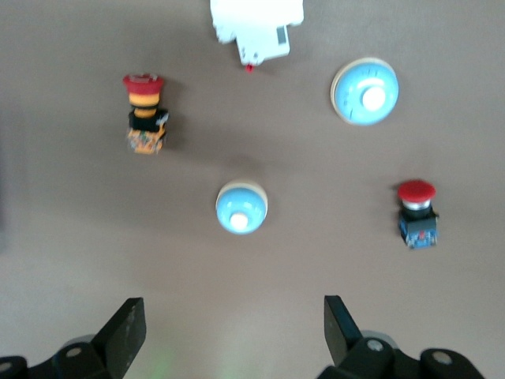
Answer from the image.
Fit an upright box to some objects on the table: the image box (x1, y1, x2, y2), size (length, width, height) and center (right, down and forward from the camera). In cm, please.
- blue round push light: [331, 58, 399, 126], [6.0, 5.9, 2.9], [10.9, -9.6, 29.8] cm
- red mushroom push button: [123, 73, 169, 154], [8.0, 4.0, 2.9], [-10.9, -8.1, 32.4] cm
- red mushroom push button: [398, 180, 438, 249], [7.9, 3.9, 3.2], [19.1, 2.9, 35.4] cm
- blue round push light: [216, 181, 267, 235], [5.7, 5.2, 3.7], [-1.1, 2.0, 36.3] cm

